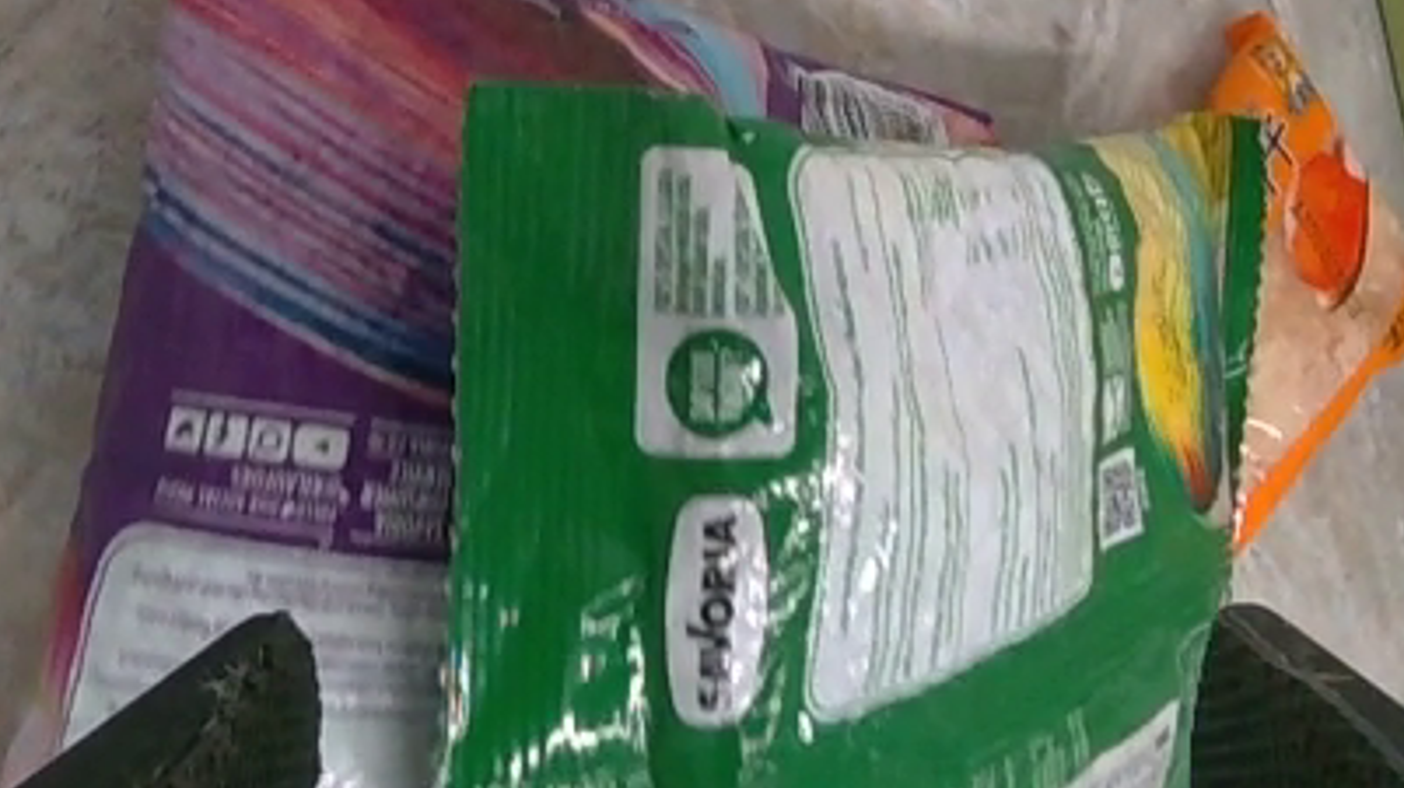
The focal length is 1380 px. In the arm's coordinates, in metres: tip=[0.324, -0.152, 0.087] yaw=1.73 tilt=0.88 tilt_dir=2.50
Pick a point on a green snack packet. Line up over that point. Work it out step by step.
Green snack packet: at (849, 523)
Going straight down, the gripper lands at: (493, 608)
Gap right in the picture: about 0.032 m
Gap up in the picture: about 0.005 m
Picture right, in the arm's axes = (cos(yaw), sin(yaw)) = (cos(1.73), sin(1.73)) = (-0.159, 0.987)
Picture up, in the arm's axes = (-sin(yaw), cos(yaw)) = (-0.987, -0.159)
Move = gap right * picture right + gap up * picture up = 0.032 * (-0.159, 0.987) + 0.005 * (-0.987, -0.159) = (-0.010, 0.031) m
Target = tip + move = (0.324, -0.152) + (-0.010, 0.031) = (0.314, -0.121) m
Length of the move = sqrt((-0.010)^2 + 0.031^2) = 0.033 m
Already lined up (within 0.02 m)? 0.033 >= 0.02, so no
